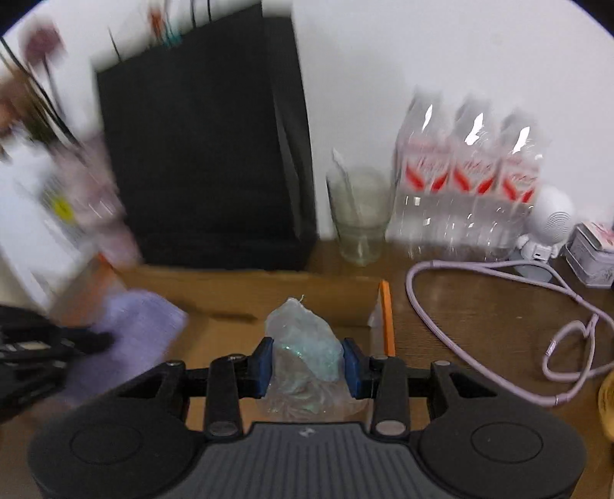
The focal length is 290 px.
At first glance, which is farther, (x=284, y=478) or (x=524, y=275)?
(x=524, y=275)

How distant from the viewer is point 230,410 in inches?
2.49

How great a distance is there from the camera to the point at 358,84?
276 mm

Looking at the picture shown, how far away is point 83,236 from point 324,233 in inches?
19.70

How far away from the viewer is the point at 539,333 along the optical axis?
257 mm

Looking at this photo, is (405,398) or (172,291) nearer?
(405,398)

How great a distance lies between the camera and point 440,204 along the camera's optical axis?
317 mm

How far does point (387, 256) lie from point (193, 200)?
261 millimetres

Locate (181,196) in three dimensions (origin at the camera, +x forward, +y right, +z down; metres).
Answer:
(0.306, -0.151, -0.095)

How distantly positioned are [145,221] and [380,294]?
31.7 cm

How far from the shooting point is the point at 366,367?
101 mm

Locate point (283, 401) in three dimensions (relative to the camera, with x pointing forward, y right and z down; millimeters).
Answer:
(121, -11, 56)

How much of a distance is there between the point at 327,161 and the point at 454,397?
1.138 ft

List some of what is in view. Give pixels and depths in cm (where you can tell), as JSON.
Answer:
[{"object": "lilac cable", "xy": [499, 314]}, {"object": "white speaker", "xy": [548, 222], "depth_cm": 26.7}, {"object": "crumpled iridescent plastic bag", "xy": [307, 341], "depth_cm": 13.5}, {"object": "glass", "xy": [360, 214]}]

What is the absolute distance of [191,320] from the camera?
0.319 meters

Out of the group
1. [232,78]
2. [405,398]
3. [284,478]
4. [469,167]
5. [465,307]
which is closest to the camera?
[284,478]

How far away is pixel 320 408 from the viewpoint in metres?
0.119

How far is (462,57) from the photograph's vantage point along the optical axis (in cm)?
21.7
